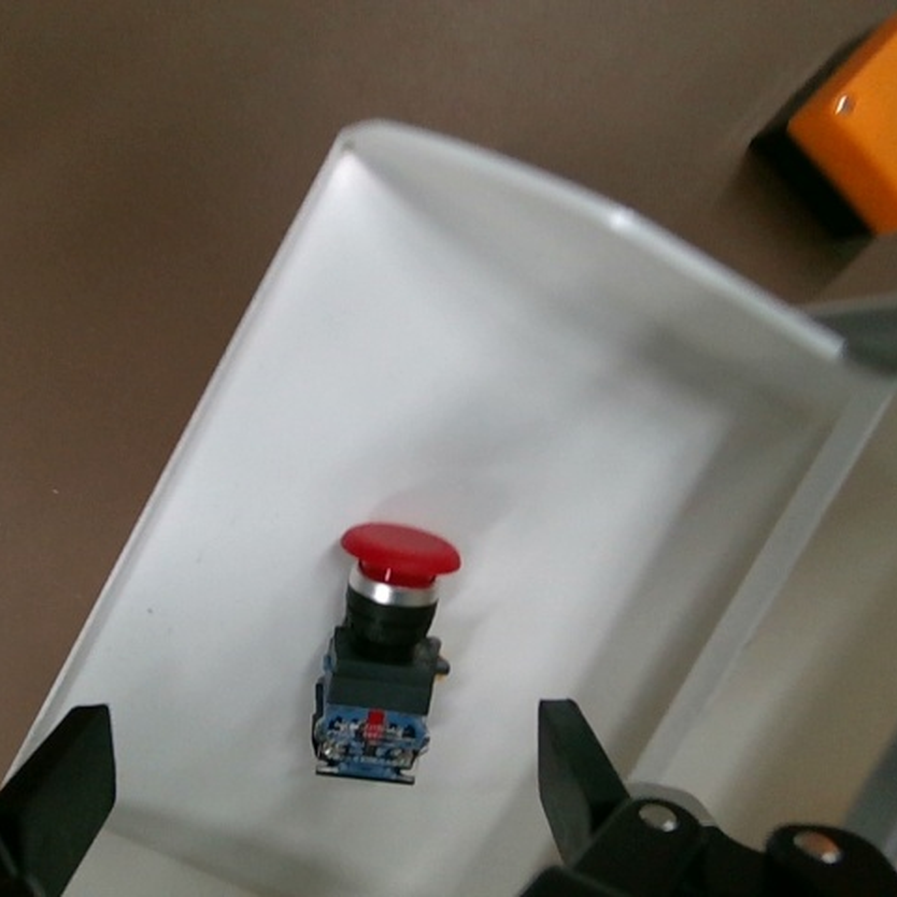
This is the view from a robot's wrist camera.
Along the camera's viewing axis, the red button near 385,641 is 23 centimeters out.
To center on the red button near 385,641, the arm must translate right.
